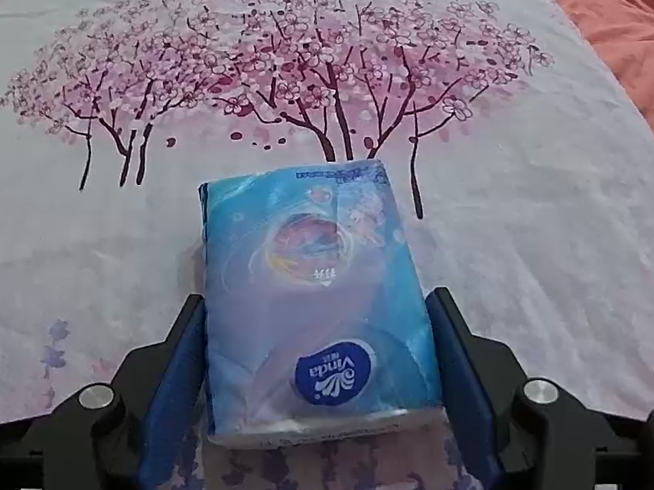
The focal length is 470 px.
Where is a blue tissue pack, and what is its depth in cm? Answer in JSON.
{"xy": [319, 332], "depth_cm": 9.9}
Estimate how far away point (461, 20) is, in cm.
21.2
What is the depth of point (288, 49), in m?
0.199
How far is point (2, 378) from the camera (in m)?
0.109
